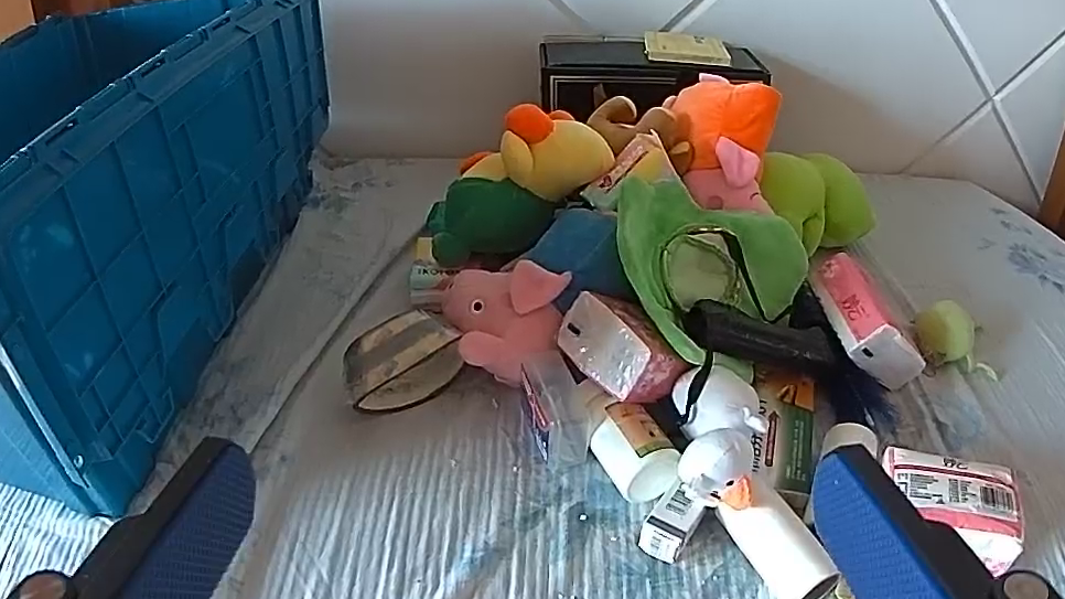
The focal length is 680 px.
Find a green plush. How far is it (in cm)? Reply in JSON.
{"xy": [502, 218], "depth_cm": 65.3}
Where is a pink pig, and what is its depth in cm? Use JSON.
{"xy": [507, 319], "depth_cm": 56.5}
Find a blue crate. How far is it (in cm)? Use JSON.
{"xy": [35, 248], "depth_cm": 31.4}
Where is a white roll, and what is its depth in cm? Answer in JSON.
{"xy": [777, 543], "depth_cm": 40.7}
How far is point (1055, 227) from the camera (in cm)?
87.3
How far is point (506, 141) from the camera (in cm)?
63.0
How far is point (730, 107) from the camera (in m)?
0.668
